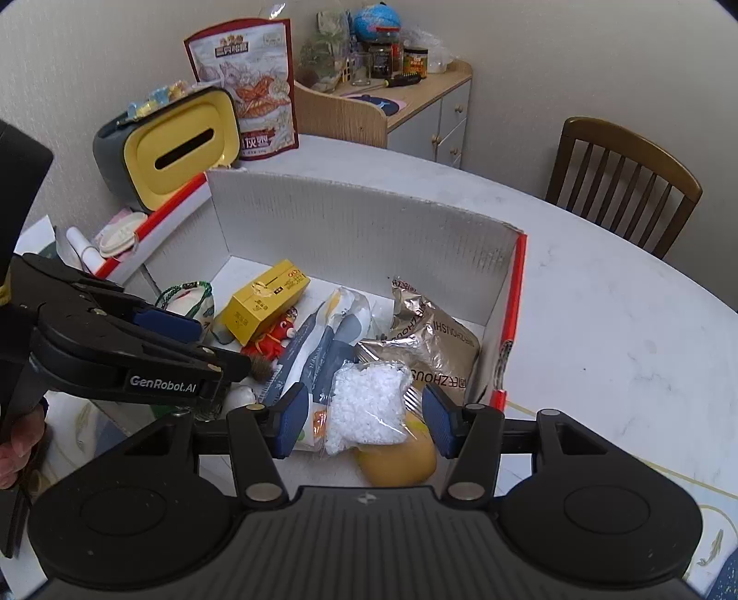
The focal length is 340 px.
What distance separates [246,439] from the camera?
2.94 inches

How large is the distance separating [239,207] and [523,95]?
3.067 ft

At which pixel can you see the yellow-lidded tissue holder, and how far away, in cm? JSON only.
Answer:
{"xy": [180, 153], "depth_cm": 37.3}

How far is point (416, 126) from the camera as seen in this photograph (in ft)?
1.984

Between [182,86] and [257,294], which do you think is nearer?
[257,294]

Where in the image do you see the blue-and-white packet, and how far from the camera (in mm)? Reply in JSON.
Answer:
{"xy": [323, 351], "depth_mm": 210}

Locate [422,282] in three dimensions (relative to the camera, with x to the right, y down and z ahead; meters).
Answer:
(0.047, -0.021, 0.282)

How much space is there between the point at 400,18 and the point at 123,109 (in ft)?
2.775

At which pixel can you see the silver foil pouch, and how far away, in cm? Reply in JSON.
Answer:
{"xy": [434, 342], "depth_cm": 20.7}

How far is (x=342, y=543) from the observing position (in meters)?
0.044

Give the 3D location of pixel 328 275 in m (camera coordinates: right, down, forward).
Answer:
(-0.035, -0.030, 0.321)

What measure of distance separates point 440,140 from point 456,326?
2.312ft

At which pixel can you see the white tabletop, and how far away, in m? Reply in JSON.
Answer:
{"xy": [623, 333], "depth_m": 0.284}

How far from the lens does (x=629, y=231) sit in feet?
2.607

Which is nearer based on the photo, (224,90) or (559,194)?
(224,90)

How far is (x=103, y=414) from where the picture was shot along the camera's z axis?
23.7cm

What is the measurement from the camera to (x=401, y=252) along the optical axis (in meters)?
0.266

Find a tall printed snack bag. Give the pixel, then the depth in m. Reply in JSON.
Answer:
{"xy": [252, 88], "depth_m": 0.410}

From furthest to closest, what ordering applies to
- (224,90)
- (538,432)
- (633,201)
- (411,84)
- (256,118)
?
(633,201)
(411,84)
(256,118)
(224,90)
(538,432)

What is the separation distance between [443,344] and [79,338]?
191mm

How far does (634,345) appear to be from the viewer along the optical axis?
273 millimetres

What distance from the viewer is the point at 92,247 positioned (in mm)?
348
